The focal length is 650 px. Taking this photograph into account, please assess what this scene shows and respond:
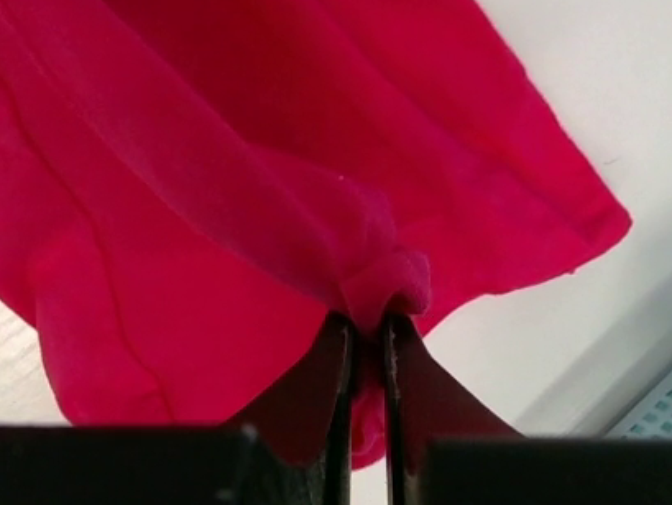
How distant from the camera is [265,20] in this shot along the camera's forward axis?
22.4 centimetres

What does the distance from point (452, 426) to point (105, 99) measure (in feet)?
0.477

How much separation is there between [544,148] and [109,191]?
0.185m

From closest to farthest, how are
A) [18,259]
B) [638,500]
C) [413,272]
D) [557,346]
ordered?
1. [638,500]
2. [413,272]
3. [18,259]
4. [557,346]

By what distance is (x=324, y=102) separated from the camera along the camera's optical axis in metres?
0.240

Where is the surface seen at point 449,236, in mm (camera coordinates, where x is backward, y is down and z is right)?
(-275, -7, 49)

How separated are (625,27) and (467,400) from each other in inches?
10.77

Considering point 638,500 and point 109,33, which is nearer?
point 638,500

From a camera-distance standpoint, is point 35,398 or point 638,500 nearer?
point 638,500

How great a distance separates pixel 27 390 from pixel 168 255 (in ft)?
0.248

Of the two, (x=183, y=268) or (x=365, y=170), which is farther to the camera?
(x=365, y=170)

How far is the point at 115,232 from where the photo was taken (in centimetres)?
21.8

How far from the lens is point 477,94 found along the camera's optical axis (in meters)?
0.262

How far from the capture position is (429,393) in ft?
0.296

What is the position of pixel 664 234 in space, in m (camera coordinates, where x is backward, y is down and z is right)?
(-0.355, -0.010, 0.188)

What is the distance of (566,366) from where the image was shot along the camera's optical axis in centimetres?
35.6

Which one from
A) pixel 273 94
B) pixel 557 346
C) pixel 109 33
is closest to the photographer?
pixel 109 33

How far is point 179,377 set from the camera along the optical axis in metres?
0.239

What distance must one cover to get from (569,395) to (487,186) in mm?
161

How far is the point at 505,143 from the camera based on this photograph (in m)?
0.274

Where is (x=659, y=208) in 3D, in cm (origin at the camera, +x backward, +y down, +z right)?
(-34.7, -2.5, 18.1)

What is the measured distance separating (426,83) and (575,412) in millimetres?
227

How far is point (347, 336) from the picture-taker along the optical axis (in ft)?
0.389
